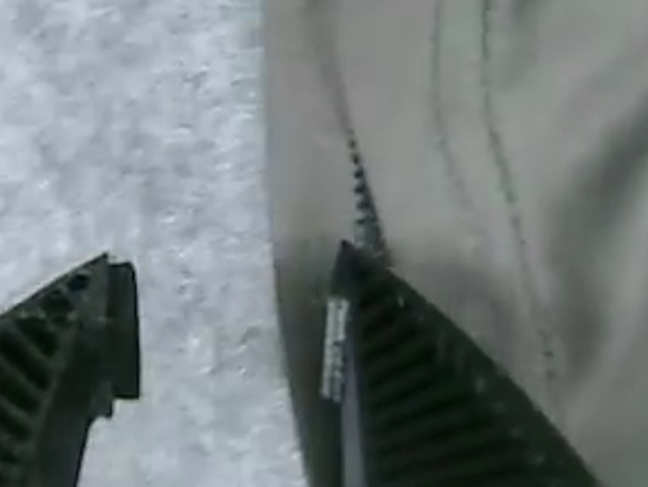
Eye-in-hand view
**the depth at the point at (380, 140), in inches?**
5.3 in.

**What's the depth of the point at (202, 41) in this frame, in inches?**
5.3 in.

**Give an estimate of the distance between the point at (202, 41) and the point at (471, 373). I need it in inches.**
2.2 in.

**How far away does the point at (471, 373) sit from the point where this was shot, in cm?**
11.1 cm.

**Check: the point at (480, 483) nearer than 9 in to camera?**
Yes.

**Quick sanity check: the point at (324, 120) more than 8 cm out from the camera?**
Yes.

